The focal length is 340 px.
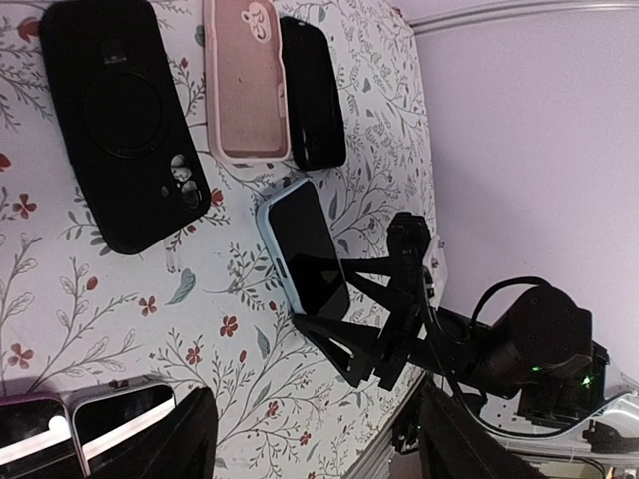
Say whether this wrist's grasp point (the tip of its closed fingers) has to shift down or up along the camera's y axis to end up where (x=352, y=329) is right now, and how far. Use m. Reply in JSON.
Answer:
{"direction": "down", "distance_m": 0.021}

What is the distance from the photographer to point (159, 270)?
0.630 feet

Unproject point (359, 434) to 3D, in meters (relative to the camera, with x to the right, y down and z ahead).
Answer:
(0.059, 0.271, 0.408)

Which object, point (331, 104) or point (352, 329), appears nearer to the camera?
point (352, 329)

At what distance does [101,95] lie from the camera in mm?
145

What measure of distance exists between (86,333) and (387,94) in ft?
1.576

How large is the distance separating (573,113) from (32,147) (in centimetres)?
78.2

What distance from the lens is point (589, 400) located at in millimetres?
200

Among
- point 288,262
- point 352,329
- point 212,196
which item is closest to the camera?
point 212,196

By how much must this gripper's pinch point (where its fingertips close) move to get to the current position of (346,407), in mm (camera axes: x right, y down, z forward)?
(36, 158, 283)

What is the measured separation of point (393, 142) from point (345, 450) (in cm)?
43.9

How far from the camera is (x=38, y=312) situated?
129 mm

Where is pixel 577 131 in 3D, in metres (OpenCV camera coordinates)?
(0.514, -0.205, 0.515)

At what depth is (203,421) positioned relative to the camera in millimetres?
83

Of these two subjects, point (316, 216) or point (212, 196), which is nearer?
point (212, 196)

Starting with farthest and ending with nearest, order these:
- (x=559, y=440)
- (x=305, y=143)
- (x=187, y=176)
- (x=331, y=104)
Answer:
1. (x=559, y=440)
2. (x=331, y=104)
3. (x=305, y=143)
4. (x=187, y=176)

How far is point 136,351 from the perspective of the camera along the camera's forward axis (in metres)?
0.176

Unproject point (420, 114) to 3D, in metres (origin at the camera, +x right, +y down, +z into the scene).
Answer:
(0.201, -0.234, 0.610)

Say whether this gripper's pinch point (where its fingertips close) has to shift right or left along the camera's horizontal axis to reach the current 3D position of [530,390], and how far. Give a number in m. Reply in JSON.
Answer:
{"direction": "right", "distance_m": 0.178}

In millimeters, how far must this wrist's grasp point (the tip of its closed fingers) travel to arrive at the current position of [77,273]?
142

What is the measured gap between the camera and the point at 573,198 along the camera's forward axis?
1.780 ft

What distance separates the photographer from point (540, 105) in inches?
21.60

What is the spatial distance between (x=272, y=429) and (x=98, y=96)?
0.288m

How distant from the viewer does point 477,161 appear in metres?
0.645

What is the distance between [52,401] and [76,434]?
0.080 ft

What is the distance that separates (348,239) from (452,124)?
45.1 centimetres

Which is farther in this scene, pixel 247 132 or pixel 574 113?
pixel 574 113
